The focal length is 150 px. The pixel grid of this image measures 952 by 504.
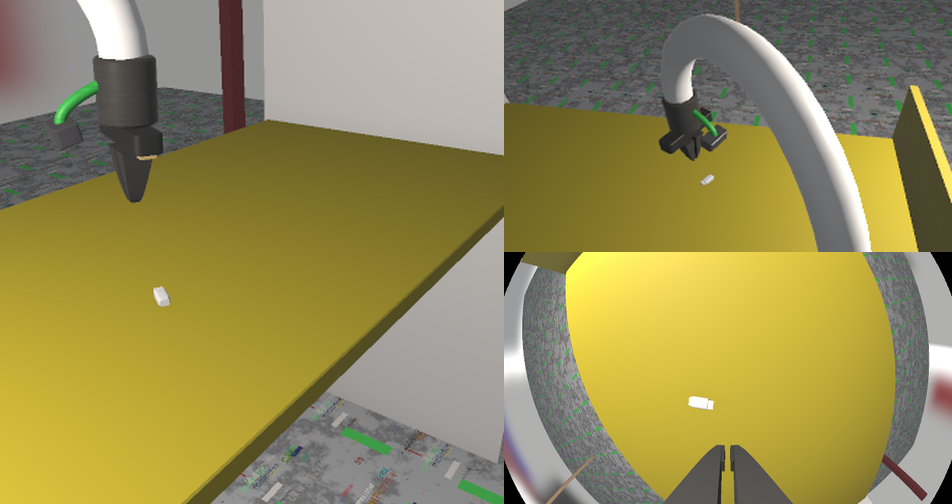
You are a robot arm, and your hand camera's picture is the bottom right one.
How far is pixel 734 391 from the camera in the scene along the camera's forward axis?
9.03 inches

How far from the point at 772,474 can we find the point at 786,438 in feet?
0.339

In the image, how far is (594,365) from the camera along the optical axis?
0.719 feet

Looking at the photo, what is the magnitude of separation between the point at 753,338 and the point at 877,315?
0.321 m

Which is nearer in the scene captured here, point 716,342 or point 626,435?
point 716,342

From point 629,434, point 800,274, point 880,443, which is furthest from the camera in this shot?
point 880,443

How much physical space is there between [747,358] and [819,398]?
0.497 ft

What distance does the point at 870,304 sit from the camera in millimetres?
191

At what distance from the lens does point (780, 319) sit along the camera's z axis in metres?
0.206

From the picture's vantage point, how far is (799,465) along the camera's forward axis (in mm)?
266

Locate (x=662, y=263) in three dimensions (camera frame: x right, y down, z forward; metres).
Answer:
(-0.112, -0.196, 0.184)

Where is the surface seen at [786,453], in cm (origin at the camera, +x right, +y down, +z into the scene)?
(11.8, 15.2, 25.7)

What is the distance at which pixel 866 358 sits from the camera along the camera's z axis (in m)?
0.217

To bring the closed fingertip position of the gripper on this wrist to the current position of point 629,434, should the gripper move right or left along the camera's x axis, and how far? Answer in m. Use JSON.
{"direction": "left", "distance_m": 0.207}

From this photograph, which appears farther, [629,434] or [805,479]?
[805,479]

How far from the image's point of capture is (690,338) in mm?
212

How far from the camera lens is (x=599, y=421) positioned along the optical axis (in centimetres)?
119.7

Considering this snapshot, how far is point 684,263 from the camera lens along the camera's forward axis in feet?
0.609

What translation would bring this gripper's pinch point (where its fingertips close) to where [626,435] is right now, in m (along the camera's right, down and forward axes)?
(-0.219, 0.069, 0.148)

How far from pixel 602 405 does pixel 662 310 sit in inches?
9.49

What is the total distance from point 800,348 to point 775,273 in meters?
0.130

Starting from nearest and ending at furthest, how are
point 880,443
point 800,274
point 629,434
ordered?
point 800,274 → point 629,434 → point 880,443

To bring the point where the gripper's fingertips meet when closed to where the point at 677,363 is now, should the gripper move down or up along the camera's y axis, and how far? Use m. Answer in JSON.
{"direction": "up", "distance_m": 0.076}

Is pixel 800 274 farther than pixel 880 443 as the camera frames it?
No

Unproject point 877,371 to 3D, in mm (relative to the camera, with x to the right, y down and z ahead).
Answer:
(352, -16, 222)

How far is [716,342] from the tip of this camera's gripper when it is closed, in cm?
15.5

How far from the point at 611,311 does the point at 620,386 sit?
5.76 inches
